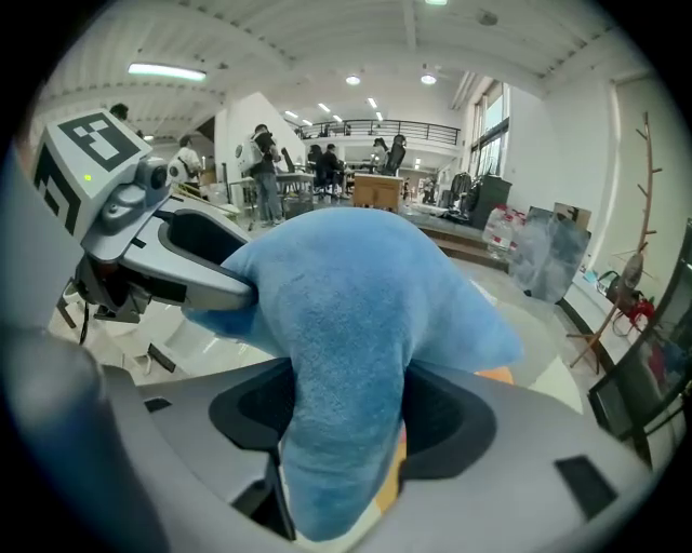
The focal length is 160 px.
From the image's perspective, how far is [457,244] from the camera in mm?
1910

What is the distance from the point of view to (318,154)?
2.817 m

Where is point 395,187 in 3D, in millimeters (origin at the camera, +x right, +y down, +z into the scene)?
(555, -1139, 1864)

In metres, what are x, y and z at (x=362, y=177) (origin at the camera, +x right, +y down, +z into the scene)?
(0.153, -1.298, 1.918)

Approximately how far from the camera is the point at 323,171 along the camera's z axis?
301.8 centimetres

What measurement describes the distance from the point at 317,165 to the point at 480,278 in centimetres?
340.7

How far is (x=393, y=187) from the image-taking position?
1871 millimetres

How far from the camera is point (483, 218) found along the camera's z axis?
215.5cm

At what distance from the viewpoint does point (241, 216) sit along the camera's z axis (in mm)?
3103

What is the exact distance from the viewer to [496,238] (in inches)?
61.37

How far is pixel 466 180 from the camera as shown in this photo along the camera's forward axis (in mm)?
4645

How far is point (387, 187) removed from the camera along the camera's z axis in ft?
6.207

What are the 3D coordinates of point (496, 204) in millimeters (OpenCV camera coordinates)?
(2335, -1177, 1971)
